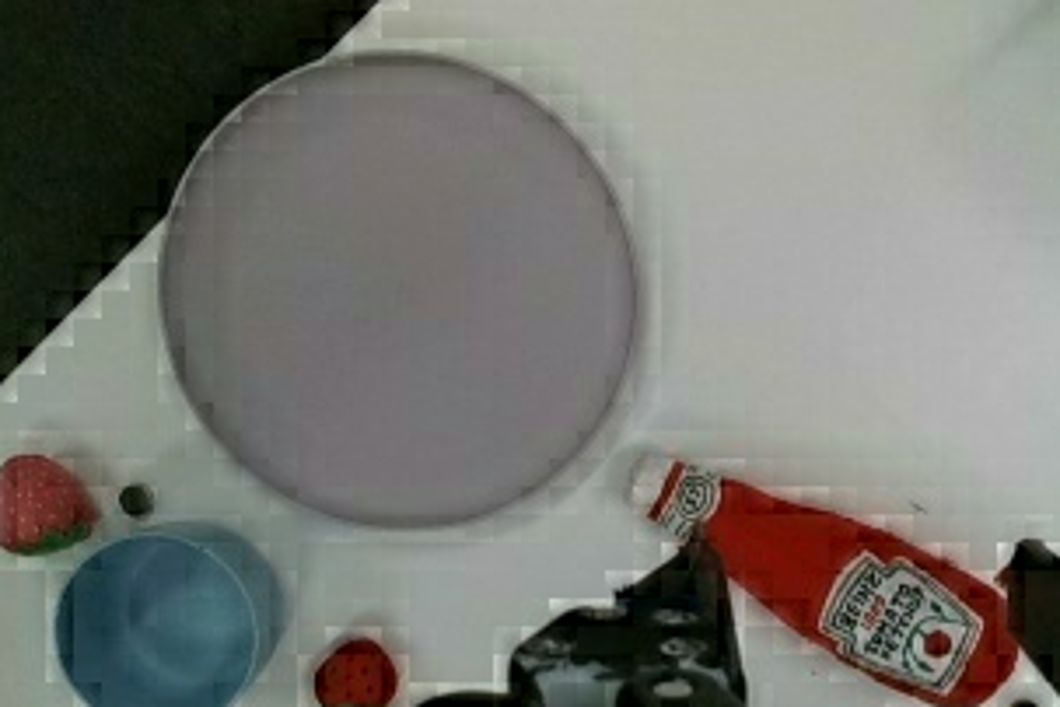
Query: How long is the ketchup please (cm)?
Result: Based on the photo, the length of the ketchup is estimated at 21.2 centimeters.
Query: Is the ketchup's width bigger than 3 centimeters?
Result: yes
